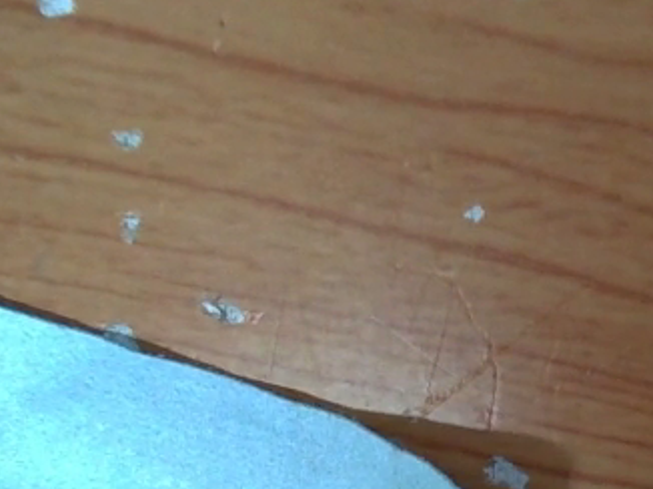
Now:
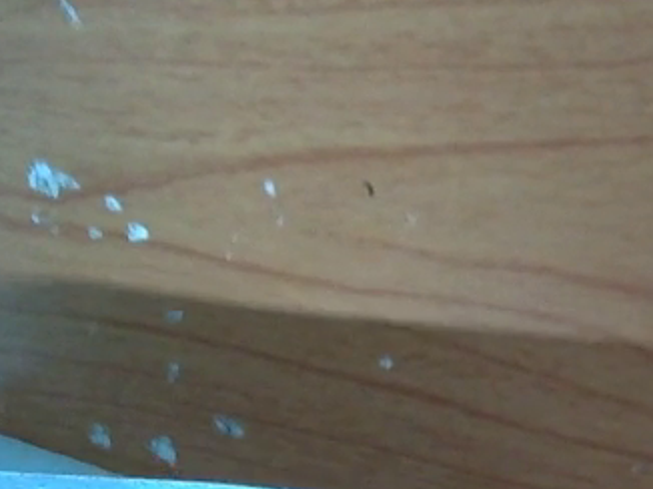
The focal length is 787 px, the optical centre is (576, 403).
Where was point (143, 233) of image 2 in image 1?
[65, 4]
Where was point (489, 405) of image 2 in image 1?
[628, 275]
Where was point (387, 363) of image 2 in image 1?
[474, 214]
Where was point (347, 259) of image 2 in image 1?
[416, 51]
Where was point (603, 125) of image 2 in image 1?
out of view
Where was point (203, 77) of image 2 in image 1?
out of view
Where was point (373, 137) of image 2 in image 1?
out of view
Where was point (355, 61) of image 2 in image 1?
out of view
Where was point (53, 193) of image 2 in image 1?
out of view
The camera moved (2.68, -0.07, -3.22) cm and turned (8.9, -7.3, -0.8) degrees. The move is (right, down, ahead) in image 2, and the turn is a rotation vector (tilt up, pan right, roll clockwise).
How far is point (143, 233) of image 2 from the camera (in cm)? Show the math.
Match in image 1: (65, 4)
Lens distortion: too large to triangulate
Depth ≈ 11.5 cm
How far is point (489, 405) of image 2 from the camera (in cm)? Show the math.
Match in image 1: (628, 275)
Lens distortion: small
Without the rotation = (628, 275) rotated by (-8.9, 7.3, 0.8) degrees = (730, 399)
Disparity in x = 730 - 489 = 241 px
Pixels from centre = 730 - 576 = 154 px
Depth = (focal length · move right - pixels from centre · move ahead) / disparity = (787 · 2.68 - 154 · (-3.22)) / 241 = (2109.16 - (-495.88)) / 241 = 2605.04 / 241 = 10.8 cm
